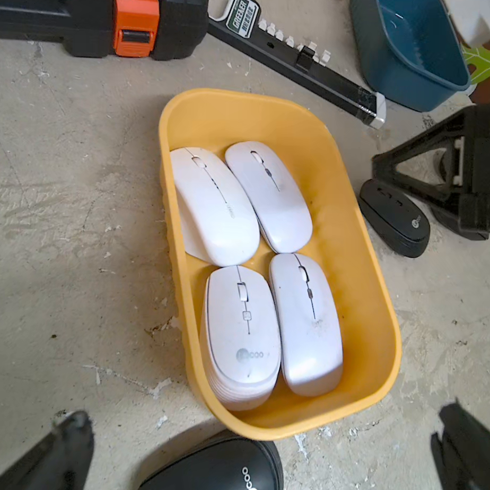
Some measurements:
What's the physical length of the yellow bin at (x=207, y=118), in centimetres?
about 24.7 cm
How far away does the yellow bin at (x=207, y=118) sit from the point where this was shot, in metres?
about 0.311 m
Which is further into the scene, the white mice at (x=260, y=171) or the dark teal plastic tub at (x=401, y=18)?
the dark teal plastic tub
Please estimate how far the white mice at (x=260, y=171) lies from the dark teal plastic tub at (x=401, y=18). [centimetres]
about 49.5 cm
